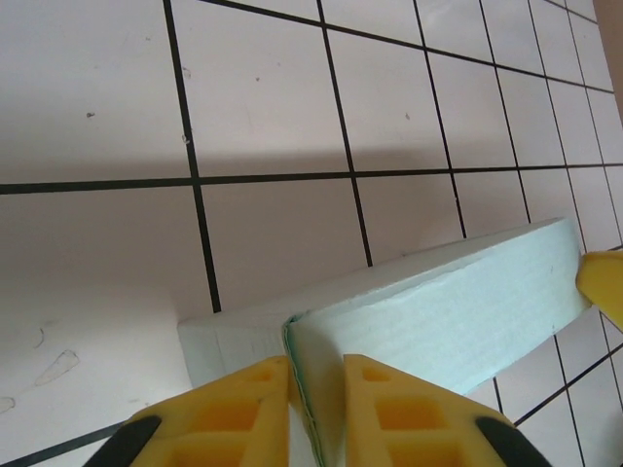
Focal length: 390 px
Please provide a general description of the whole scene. A long, pale box with a light bluish-green side rests on a white tiled surface marked by dark grid lines. Yellow gripper fingers with dark parts are visible at the bottom edge, and another yellow object is partly visible at the right. Small specks and marks are scattered on the tiles.
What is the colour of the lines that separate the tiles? Black
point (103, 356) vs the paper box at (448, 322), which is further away point (103, 356)
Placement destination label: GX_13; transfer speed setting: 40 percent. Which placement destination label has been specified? The specified placement destination label is GX_13.
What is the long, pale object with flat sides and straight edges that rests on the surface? A box
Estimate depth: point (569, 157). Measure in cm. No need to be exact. 41
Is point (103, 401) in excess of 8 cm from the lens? Yes
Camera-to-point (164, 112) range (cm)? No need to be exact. 18
